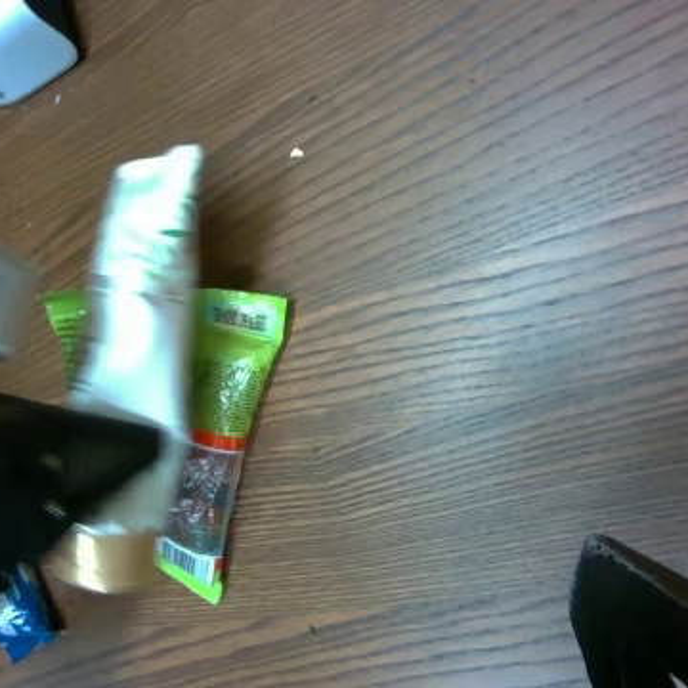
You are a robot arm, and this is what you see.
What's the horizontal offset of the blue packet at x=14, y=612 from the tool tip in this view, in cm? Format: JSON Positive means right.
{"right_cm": -17.9}
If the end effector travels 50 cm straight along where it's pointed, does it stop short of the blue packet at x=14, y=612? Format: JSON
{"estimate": false}
